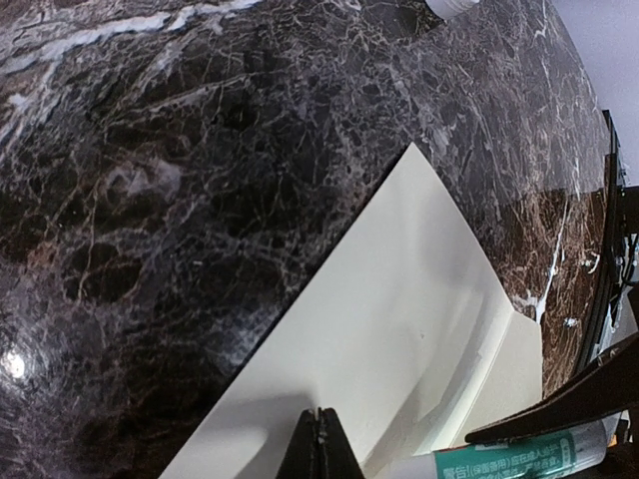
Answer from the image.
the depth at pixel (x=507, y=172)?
163 mm.
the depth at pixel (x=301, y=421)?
83 mm.
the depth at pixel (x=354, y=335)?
105 mm.
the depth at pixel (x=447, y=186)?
133 mm.
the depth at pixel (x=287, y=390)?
93 mm.
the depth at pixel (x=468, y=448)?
97 mm.
